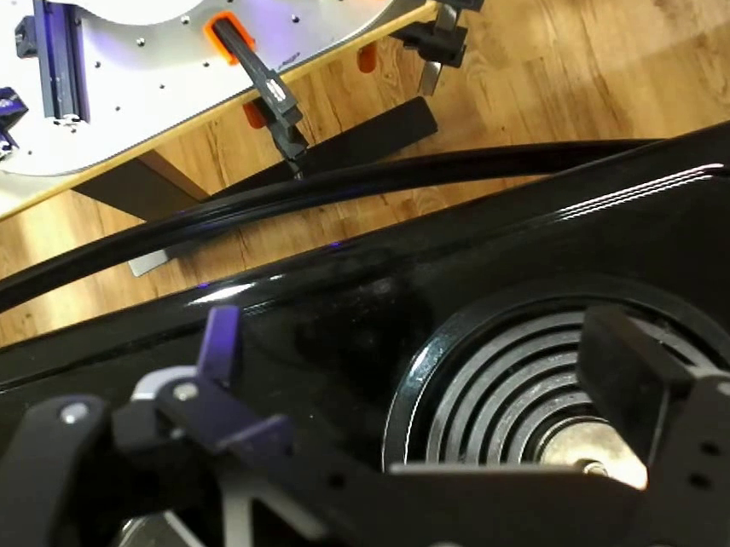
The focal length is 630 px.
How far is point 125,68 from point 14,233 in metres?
0.962

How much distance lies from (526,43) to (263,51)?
3.215 ft

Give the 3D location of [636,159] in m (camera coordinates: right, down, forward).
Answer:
(0.163, -0.069, 0.399)

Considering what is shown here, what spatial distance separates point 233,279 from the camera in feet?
1.268

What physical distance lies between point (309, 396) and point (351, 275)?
8.0 cm

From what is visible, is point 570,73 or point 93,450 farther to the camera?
point 570,73

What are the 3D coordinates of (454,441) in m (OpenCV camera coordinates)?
(0.052, 0.100, 0.377)

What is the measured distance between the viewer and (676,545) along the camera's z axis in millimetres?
74

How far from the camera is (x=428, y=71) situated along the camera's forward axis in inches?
25.03

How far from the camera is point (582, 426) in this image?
38.0cm

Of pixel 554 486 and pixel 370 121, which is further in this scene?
pixel 370 121

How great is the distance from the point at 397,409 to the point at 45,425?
0.302 m

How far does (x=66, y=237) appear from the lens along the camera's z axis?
49.90 inches

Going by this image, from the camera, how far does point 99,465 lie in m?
0.097

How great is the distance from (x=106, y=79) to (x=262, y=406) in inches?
11.66

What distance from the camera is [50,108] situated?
46.1 centimetres

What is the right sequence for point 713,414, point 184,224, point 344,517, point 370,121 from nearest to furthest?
point 344,517 → point 713,414 → point 184,224 → point 370,121

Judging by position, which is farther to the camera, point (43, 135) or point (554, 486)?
point (43, 135)

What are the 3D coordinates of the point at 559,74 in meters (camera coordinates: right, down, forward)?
(0.392, -0.406, 1.325)

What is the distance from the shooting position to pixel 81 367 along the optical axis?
1.251ft

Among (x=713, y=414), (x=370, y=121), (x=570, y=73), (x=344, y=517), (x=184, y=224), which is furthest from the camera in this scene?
(x=570, y=73)

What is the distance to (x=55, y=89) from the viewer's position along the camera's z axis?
46.7cm

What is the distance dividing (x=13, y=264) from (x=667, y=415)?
1.392m
